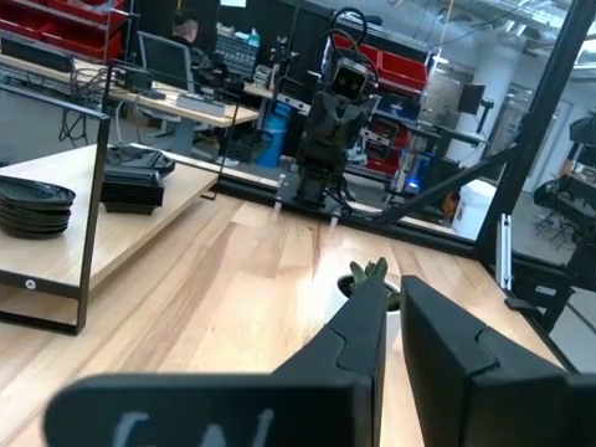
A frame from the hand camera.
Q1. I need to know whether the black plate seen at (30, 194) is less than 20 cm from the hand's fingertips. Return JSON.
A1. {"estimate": false}

